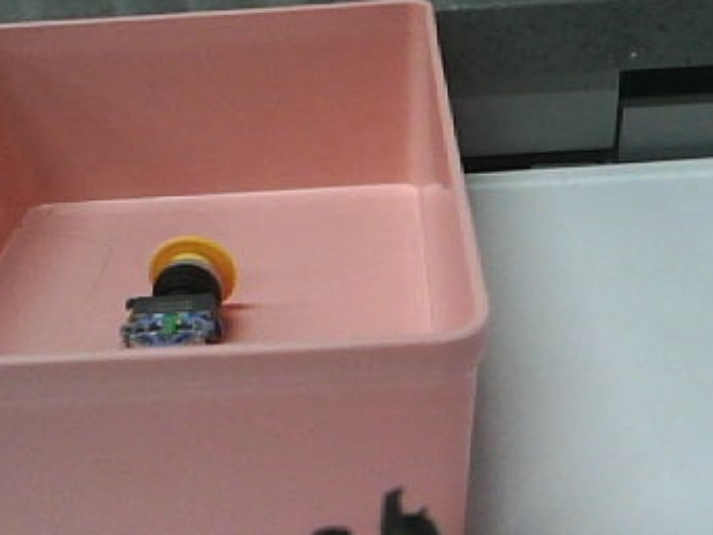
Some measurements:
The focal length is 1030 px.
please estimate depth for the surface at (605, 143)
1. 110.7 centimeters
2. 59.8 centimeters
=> 2. 59.8 centimeters
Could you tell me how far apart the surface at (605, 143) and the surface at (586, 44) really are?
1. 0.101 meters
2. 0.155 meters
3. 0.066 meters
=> 3. 0.066 meters
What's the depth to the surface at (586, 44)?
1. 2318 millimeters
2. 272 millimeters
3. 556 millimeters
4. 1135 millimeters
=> 3. 556 millimeters
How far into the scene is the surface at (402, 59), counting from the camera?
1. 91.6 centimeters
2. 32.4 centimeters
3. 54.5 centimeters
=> 3. 54.5 centimeters
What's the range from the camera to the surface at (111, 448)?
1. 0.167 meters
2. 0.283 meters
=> 2. 0.283 meters
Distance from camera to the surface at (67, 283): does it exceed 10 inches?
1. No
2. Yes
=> 2. Yes
